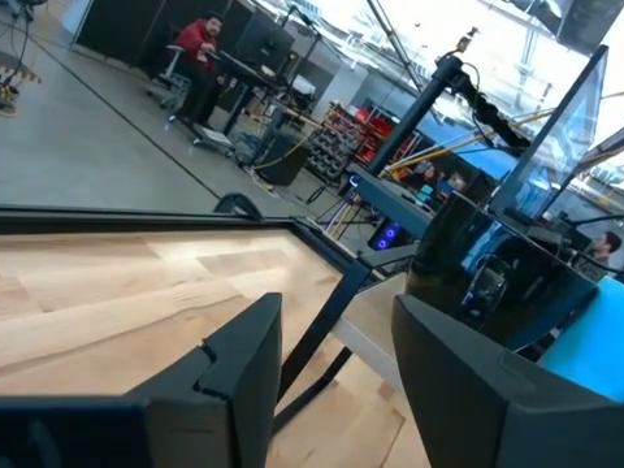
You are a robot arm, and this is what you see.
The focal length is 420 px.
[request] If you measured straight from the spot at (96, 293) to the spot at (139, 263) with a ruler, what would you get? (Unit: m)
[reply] About 0.072 m.
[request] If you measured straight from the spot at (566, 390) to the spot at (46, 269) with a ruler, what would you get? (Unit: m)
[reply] About 0.381 m.
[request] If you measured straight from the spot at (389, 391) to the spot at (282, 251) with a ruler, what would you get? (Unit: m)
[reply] About 0.263 m.
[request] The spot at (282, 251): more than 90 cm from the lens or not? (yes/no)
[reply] No.
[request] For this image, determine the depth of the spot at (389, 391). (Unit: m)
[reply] About 0.448 m.
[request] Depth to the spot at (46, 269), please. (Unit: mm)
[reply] About 341 mm.
